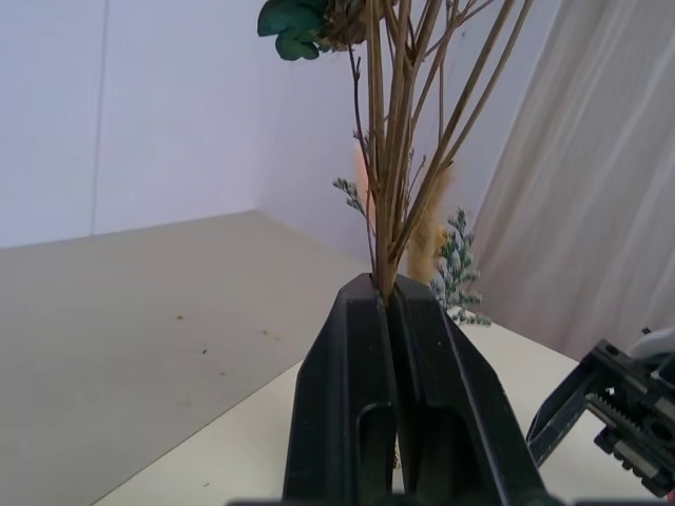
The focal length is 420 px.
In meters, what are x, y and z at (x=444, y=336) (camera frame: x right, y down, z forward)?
(0.018, 0.014, 0.071)

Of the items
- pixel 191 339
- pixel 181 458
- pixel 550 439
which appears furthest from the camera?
pixel 191 339

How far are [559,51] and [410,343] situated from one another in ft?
4.734

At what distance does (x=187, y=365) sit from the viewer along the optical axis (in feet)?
1.439

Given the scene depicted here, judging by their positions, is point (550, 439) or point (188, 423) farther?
point (188, 423)

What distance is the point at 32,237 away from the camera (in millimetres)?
535

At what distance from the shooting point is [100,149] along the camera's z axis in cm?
56.1

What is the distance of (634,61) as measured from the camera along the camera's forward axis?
1.142m

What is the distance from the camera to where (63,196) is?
544 mm

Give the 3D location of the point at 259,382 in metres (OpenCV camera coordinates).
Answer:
(-0.082, 0.136, 0.444)

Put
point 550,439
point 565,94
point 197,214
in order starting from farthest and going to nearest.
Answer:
1. point 565,94
2. point 197,214
3. point 550,439

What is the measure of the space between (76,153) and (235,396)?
0.382m

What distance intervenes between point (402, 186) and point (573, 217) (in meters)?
1.451

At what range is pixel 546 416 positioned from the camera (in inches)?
7.36

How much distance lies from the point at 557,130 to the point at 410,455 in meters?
1.439

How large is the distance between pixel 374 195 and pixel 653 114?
4.729 feet

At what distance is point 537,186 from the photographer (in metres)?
1.346

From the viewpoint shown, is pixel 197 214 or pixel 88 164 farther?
pixel 197 214

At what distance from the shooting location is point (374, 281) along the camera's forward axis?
0.087 meters

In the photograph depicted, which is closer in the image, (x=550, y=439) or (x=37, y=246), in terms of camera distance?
(x=550, y=439)

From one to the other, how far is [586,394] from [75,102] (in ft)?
1.971

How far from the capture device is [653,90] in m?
1.142

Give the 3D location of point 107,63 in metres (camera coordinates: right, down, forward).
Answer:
(-0.292, -0.244, 0.524)
